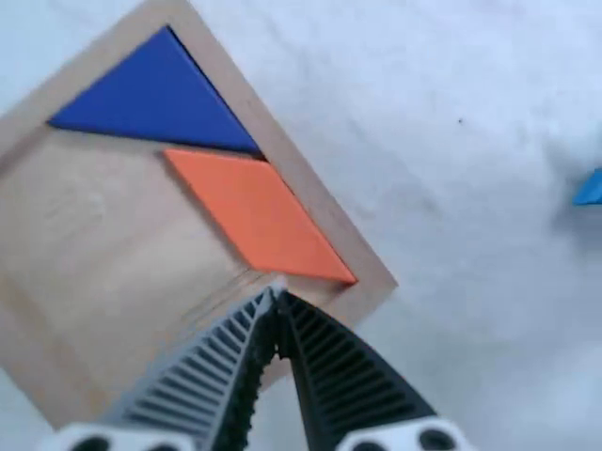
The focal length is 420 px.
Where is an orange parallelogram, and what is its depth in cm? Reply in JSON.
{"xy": [260, 215], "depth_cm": 14.3}
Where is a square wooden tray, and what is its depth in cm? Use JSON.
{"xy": [88, 245], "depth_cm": 14.5}
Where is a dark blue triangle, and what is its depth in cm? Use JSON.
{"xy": [155, 95], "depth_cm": 13.9}
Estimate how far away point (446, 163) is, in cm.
14.5
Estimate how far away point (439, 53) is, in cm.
14.3
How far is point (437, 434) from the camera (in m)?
0.076
